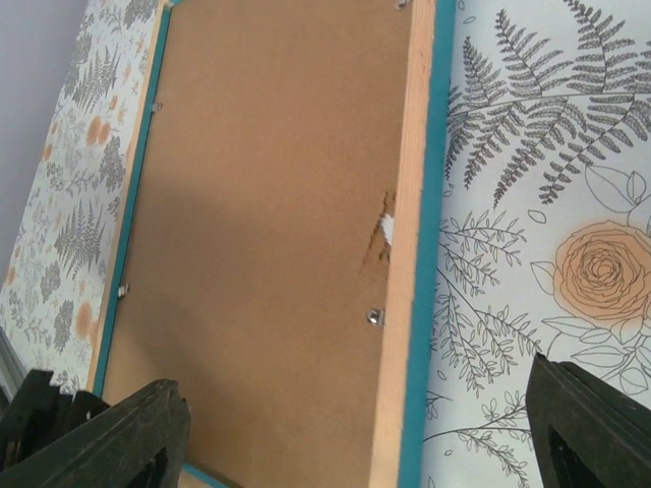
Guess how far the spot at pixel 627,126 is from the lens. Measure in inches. 6.7 inches
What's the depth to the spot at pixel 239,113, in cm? 34.6 centimetres
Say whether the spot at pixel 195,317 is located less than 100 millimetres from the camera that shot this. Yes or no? no
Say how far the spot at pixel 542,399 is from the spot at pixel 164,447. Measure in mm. 78 millimetres
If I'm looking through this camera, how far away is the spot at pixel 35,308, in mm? 604 millimetres
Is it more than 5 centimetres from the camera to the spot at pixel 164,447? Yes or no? yes
